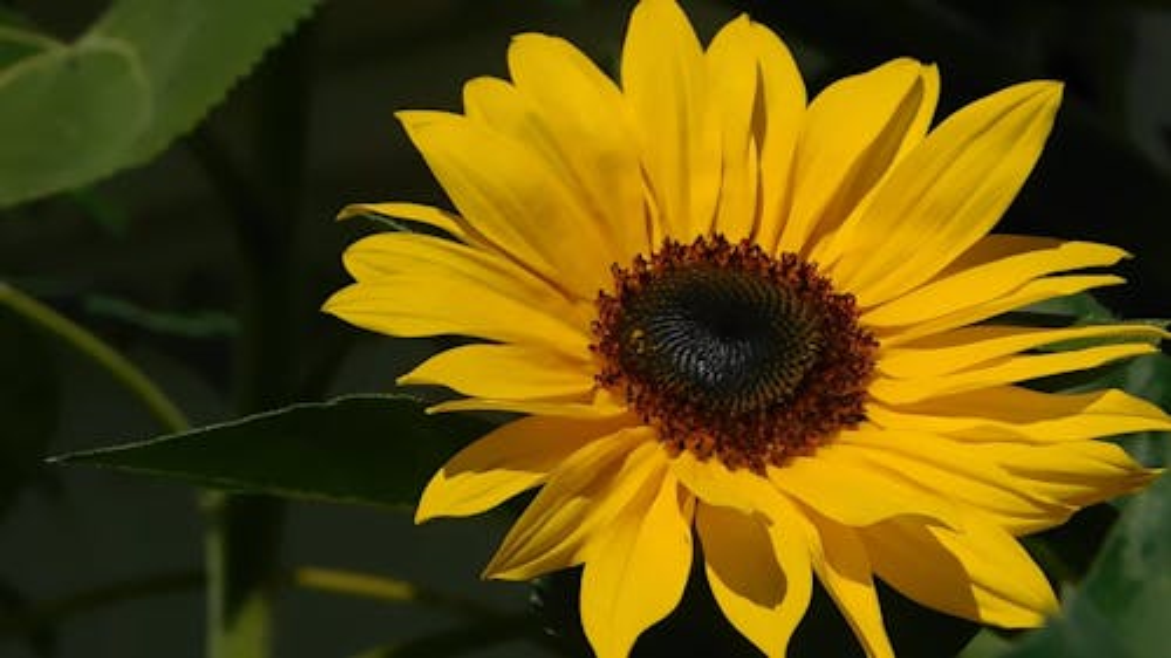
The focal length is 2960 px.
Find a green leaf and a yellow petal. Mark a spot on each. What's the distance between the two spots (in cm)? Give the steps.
Green leaf: at (305, 453), depth ≈ 45.9 cm
Yellow petal: at (1003, 373), depth ≈ 45.1 cm
Offset in the image plane ≈ 10.8 cm
Depth offset = 45.9 − 45.1 = 0.8 cm
Distance = √(offset in the image plane² + depth offset²) = √(10.8² + 0.8²) = 10.8 cm
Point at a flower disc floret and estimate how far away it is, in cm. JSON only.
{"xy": [734, 350], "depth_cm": 49.7}
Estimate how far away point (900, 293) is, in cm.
47.8
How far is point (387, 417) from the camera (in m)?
0.459
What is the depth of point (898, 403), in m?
0.470
